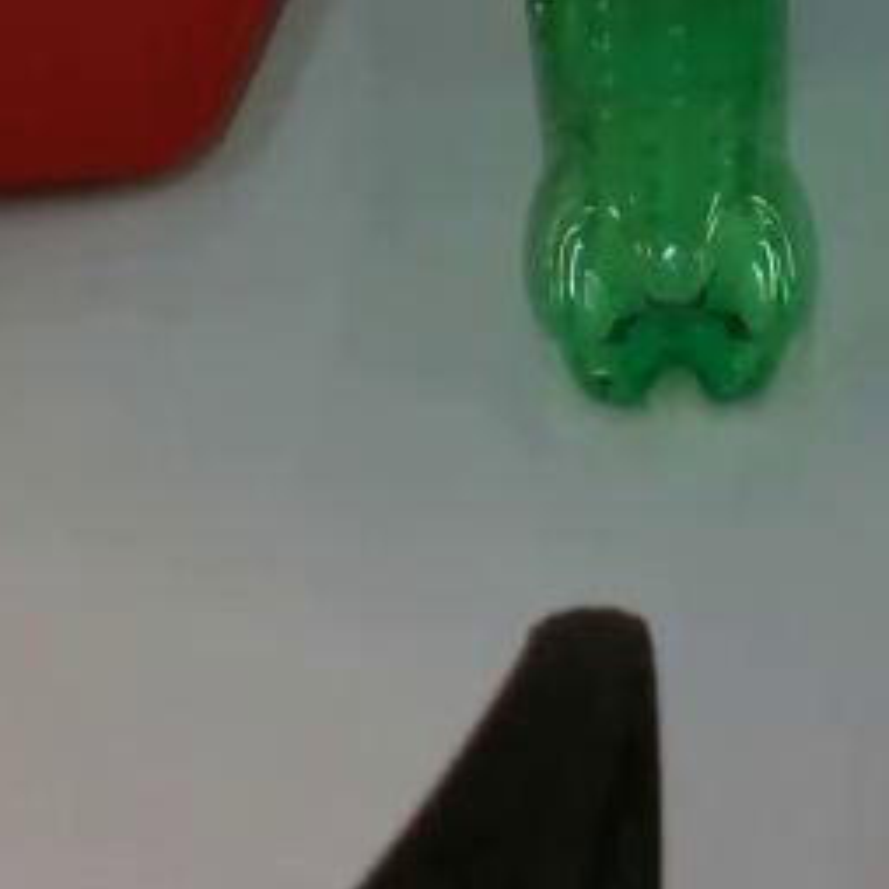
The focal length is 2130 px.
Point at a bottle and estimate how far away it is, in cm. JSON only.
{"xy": [670, 239], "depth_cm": 43.8}
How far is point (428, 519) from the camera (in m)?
0.446
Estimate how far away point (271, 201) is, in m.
0.503
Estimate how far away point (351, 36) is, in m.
0.538
